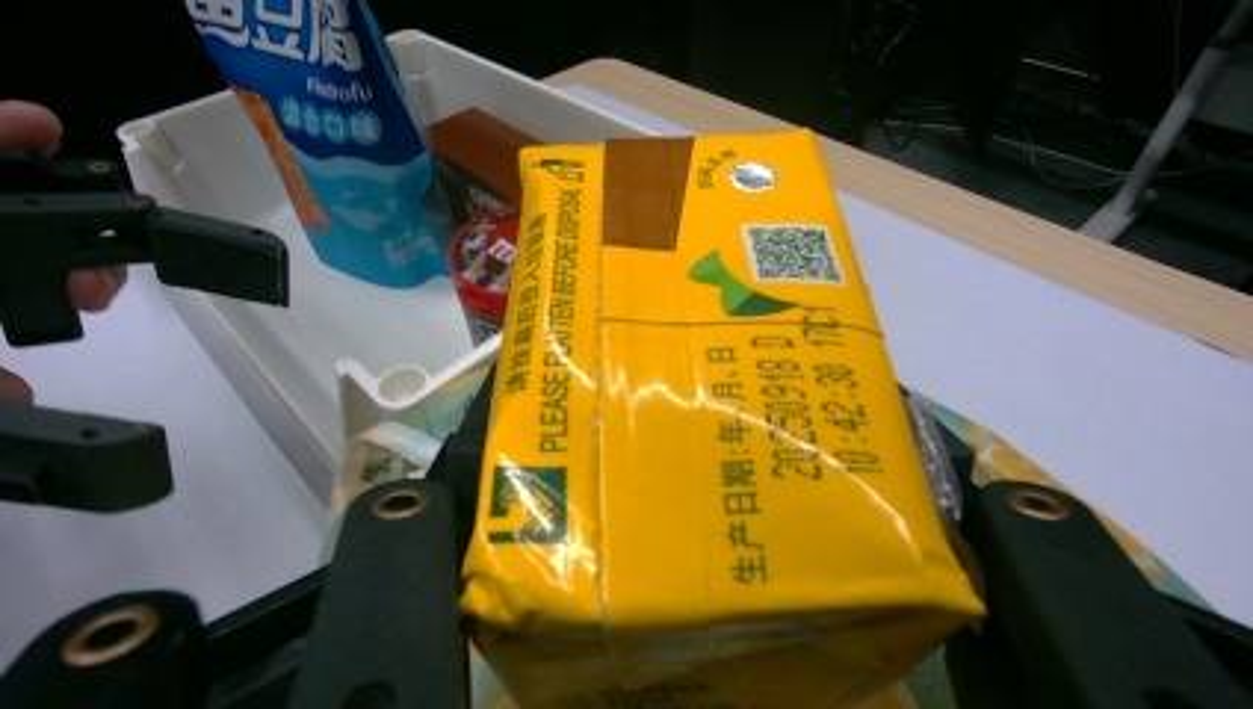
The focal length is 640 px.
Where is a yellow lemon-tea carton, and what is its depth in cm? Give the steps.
Pixel: (695, 400)
Edges: (489, 419), (926, 419)
Span in the image = 926 - 489 = 437 px
Real span ≈ 5.4 cm
Depth = focal length · real span / span in the image = 640 · 5.4 / 437 = 7.9 cm
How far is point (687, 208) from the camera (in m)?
0.09
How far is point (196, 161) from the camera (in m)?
0.38
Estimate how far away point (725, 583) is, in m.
0.06
